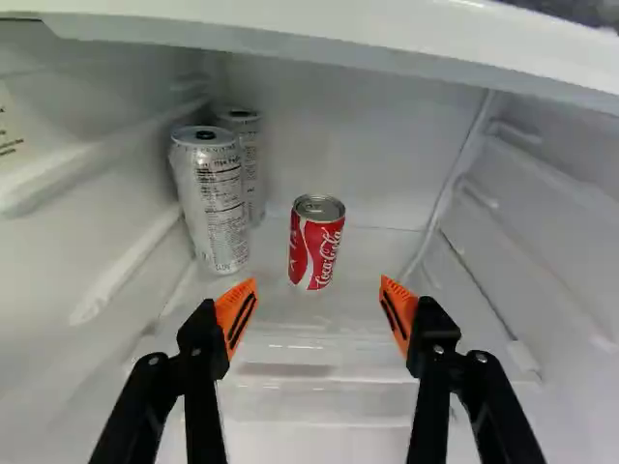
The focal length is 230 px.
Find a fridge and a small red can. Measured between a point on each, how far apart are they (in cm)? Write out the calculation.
Fridge: at (458, 123), depth ≈ 32.3 cm
Small red can: at (316, 217), depth ≈ 22.2 cm
Difference in the image plane ≈ 24.7 cm
Depth difference = 32.3 − 22.2 = 10.1 cm
Total distance = √(difference in the image plane² + depth difference²) = √(24.7² + 10.1²) = 26.7 cm
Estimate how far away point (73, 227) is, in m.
0.14
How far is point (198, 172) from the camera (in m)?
0.20
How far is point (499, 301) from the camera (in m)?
0.28
